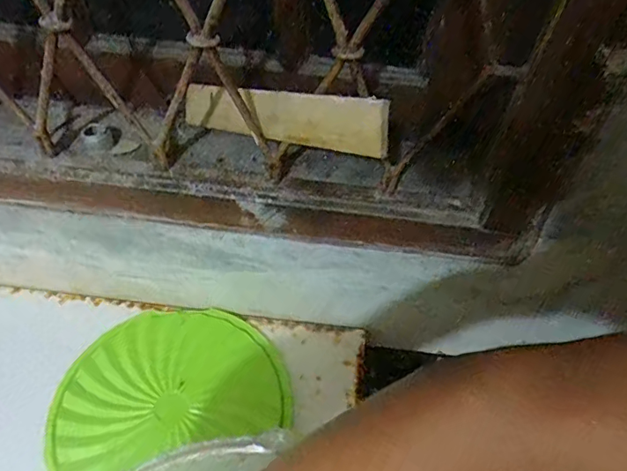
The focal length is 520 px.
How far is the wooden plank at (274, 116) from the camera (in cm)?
44.0
